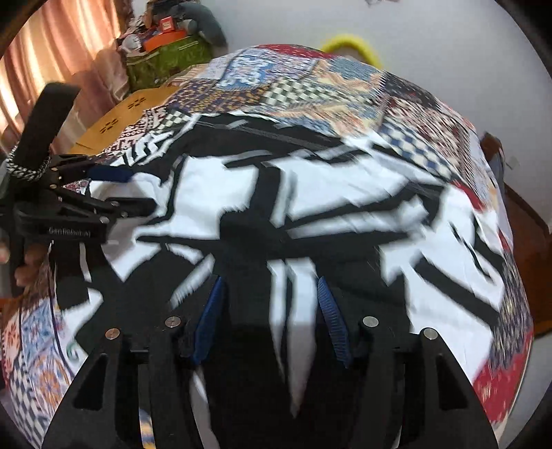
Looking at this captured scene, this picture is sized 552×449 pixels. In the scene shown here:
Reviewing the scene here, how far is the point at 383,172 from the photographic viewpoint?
15.1 centimetres

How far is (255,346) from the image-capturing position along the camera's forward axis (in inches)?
4.07

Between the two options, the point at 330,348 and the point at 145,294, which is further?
the point at 145,294

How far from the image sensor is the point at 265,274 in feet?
0.406

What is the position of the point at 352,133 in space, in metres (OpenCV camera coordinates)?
(0.090, -0.105, 0.204)

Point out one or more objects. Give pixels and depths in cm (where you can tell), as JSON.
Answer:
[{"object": "patchwork bedspread", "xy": [311, 79], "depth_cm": 39.7}, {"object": "yellow ring", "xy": [348, 43]}]

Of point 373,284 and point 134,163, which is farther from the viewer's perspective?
point 134,163

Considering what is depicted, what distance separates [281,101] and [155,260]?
0.362m

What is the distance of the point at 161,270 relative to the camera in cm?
13.4

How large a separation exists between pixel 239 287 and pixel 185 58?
1585 mm

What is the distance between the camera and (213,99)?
42.6cm

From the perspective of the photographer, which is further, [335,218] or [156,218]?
[156,218]

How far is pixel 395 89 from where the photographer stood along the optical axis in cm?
34.7

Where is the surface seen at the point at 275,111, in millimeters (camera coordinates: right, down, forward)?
(10, -202, 329)

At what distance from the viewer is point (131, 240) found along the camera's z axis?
0.495 ft

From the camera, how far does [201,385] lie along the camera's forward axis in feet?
0.299

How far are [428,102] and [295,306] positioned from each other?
522 mm

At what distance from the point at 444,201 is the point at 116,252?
0.274 meters
